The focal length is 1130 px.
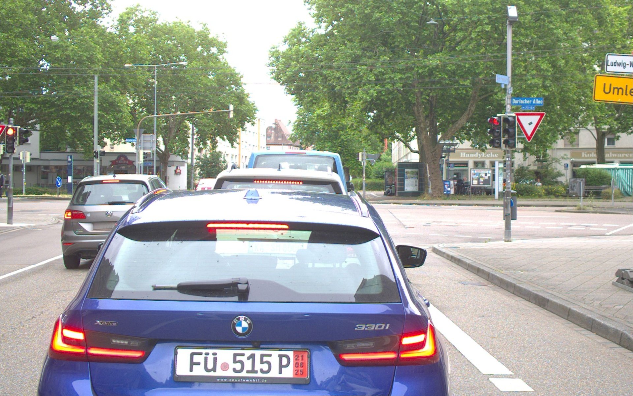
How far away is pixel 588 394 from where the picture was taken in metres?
8.15

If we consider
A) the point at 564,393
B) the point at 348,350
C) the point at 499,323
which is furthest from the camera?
the point at 499,323

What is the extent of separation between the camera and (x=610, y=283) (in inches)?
579

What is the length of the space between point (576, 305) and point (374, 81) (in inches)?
2204

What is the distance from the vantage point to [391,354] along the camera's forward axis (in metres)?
4.37

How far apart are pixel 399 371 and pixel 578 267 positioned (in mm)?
14412

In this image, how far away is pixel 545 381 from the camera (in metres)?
8.69

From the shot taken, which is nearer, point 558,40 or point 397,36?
point 558,40

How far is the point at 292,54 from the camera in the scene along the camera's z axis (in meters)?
73.0

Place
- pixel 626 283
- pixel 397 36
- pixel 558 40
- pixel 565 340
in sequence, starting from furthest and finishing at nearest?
pixel 397 36, pixel 558 40, pixel 626 283, pixel 565 340

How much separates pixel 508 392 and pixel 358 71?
2450 inches

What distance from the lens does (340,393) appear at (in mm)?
4376

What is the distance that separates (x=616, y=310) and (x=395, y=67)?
189 ft

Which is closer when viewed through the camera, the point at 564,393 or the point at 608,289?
the point at 564,393

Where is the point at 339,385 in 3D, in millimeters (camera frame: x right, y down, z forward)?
(96, 740, 4402)

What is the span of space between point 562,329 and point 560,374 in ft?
9.74

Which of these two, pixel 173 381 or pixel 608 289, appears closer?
pixel 173 381

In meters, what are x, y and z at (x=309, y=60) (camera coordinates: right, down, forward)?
(-0.29, -8.41, 71.50)

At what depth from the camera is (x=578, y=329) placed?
11.9m

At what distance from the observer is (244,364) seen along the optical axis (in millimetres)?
4337

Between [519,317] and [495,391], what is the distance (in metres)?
4.85

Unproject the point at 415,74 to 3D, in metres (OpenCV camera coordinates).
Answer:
(6.16, -7.23, 68.92)

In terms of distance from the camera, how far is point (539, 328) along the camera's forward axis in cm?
1193
